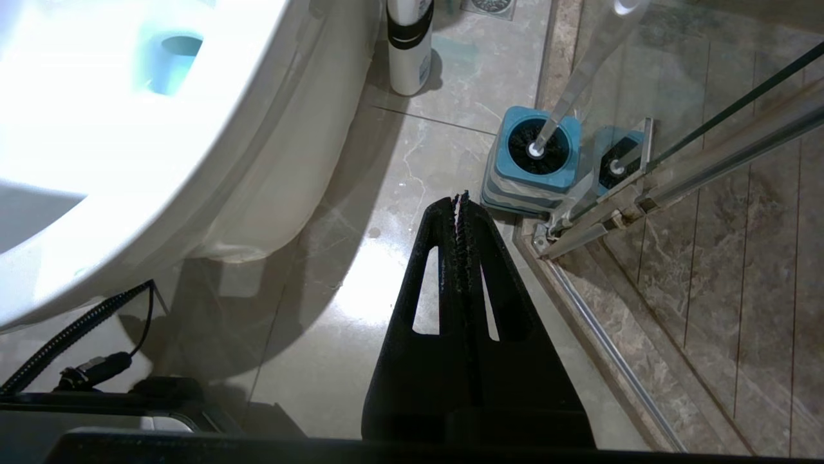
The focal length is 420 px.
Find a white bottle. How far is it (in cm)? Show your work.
Location: (409, 45)
Edges: (387, 48), (431, 48)
Size in pixels = 431 - 387 = 44 px
True size ≈ 6.8 cm
Depth = focal length × true size / size in pixels = 420 × 6.8 / 44 = 64.9 cm
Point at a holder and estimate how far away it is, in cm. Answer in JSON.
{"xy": [534, 162], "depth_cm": 52.9}
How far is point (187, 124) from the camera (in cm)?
28.1
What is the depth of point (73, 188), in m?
0.40
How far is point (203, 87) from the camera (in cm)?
28.8
